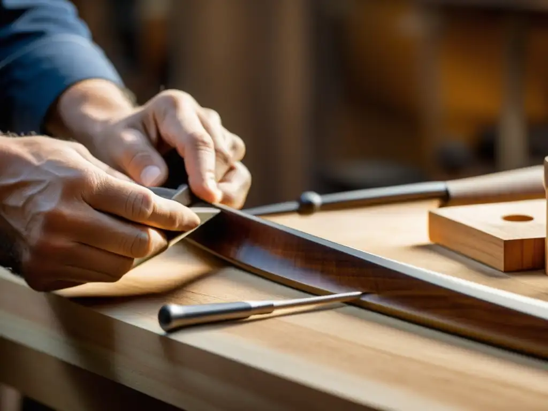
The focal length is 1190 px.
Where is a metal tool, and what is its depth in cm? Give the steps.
Position in the image: (236, 309)
Edges: (158, 319), (363, 294)
Span in the image = sqrt((363 - 158)^2 + (319 - 294)^2) = 207 px
Actual span ≈ 15.0 cm
Depth = focal length * actual span / span in the image = 1190 * 15.0 / 207 = 86.2 cm
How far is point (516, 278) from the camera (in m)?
0.927
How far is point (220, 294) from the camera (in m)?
0.924
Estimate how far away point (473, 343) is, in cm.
83.8
